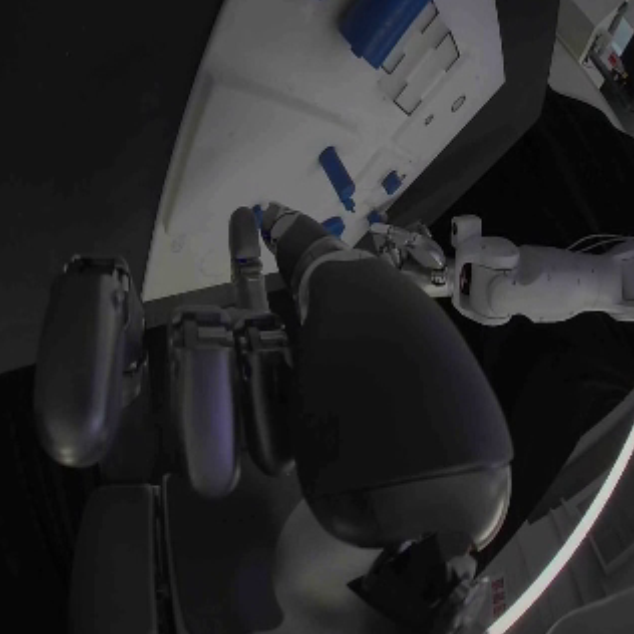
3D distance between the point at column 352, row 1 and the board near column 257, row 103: 80 mm
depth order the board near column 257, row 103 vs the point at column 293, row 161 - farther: the point at column 293, row 161
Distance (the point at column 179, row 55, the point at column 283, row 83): 68 mm
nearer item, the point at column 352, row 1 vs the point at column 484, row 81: the point at column 352, row 1
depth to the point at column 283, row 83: 145 mm
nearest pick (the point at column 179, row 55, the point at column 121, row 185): the point at column 179, row 55
